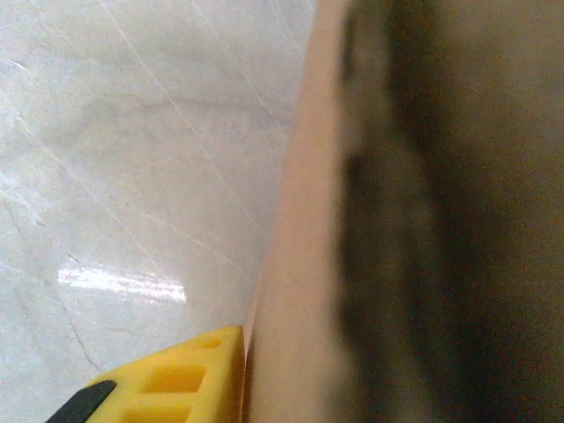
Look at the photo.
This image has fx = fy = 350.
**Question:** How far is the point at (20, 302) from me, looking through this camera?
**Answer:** Approximately 11.6 centimeters.

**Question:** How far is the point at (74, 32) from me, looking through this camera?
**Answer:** Approximately 9.3 centimeters.

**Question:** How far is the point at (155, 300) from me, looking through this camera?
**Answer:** Approximately 13.6 centimeters.

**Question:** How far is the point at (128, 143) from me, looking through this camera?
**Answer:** Approximately 11.0 centimeters.

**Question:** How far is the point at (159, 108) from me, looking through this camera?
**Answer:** Approximately 10.9 centimeters.

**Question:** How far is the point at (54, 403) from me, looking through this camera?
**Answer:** Approximately 13.8 centimeters.

